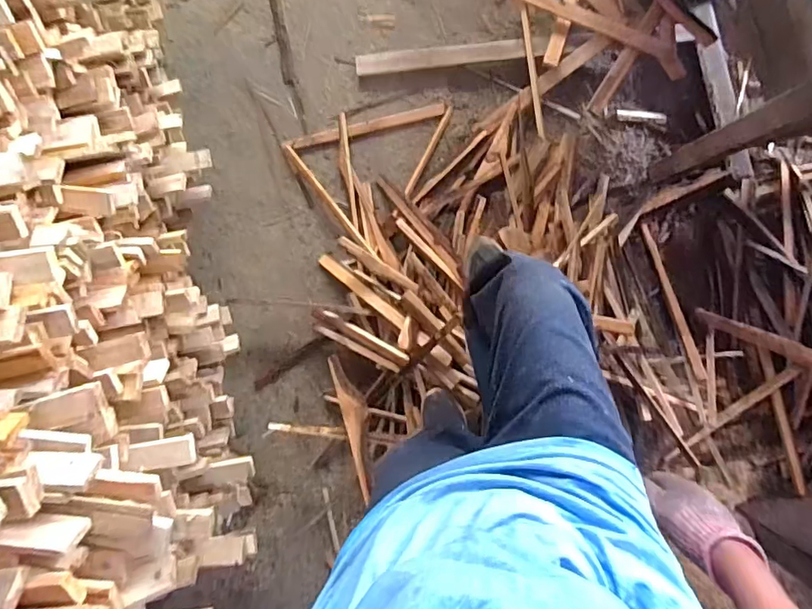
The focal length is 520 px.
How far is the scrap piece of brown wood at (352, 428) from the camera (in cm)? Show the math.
Endpoints: (330, 356), (369, 499)
Physical span ~ 37.3 cm
Span in pixels = sqrt((369 - 330)**2 + (499 - 356)**2) = 148 px
Distance from the camera = focal length * physical span / span in pixels = 520 * 37.3 / 148 = 131.1 cm
